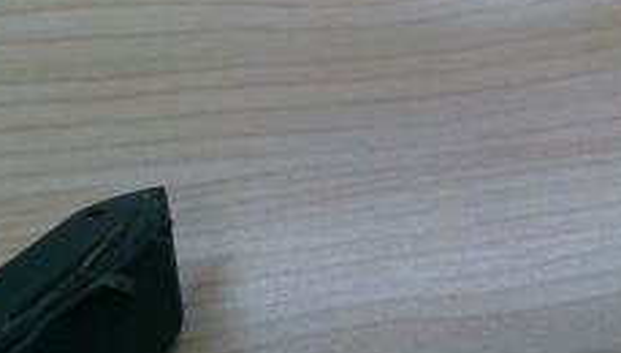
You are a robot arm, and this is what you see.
Which lies at the greater depth: pixel [14, 20] or pixel [429, 104]? Use a full sentence.
When pixel [14, 20] and pixel [429, 104] are compared by camera distance, the farther is pixel [14, 20].
Which lies at the greater depth: pixel [188, 278] or pixel [112, 90]? Use a full sentence.
When pixel [188, 278] and pixel [112, 90] are compared by camera distance, the farther is pixel [112, 90].
What is the distance between the camera and pixel [559, 25]? Use a full sentence.
Pixel [559, 25] appears at a camera distance of 0.115 m.
Distance from pixel [239, 80] to pixel [559, 25]? Use a full sentence.
The distance from pixel [559, 25] to pixel [239, 80] is 0.066 m.
Roughly how far is pixel [112, 90] from pixel [14, 20] in the actual scene? Use a full sentence.
The distance of pixel [112, 90] from pixel [14, 20] is about 0.031 m.
Camera distance of pixel [145, 128]? Use a full sentence.
Relative to the camera, pixel [145, 128] sits at a depth of 0.119 m.
Depth to pixel [239, 80], please. Use a full sentence.
Seen from the camera, pixel [239, 80] lies at a depth of 0.121 m.
